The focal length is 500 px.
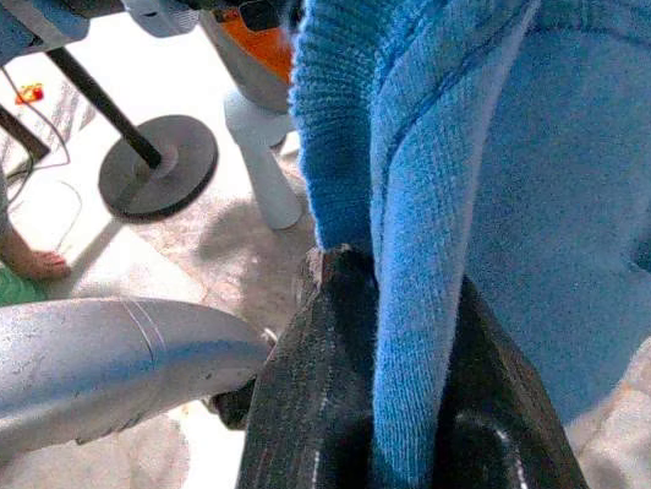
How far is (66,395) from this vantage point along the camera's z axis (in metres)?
0.30

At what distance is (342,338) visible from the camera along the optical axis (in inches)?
2.57

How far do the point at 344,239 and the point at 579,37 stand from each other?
65mm

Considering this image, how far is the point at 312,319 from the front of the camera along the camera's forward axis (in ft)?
0.23

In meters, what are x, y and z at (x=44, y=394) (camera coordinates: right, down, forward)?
(-0.163, 0.087, 0.295)

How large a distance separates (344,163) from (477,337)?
0.04m

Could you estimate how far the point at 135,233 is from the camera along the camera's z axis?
3.617 feet

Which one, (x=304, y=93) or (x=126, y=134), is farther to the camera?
(x=126, y=134)

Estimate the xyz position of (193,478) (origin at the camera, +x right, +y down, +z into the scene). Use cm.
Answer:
(-22.0, 39.2, 84.4)

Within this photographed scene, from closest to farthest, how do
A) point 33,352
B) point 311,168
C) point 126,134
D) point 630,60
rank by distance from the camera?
1. point 311,168
2. point 630,60
3. point 33,352
4. point 126,134

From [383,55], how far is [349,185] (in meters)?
0.02

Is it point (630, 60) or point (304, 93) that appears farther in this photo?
point (630, 60)

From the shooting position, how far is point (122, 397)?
33.4 centimetres

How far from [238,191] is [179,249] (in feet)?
0.57

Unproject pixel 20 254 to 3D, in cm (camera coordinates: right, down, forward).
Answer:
(-62.8, 2.0, 104.1)

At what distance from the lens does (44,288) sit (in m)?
1.09

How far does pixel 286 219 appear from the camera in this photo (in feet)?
3.27

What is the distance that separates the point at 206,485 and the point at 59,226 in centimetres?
69.5

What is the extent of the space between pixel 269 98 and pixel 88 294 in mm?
600

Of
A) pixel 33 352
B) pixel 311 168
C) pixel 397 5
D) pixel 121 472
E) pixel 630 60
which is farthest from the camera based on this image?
pixel 121 472

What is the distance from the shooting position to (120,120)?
3.510 ft

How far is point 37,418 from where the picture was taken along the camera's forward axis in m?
0.29

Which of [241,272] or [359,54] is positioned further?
[241,272]
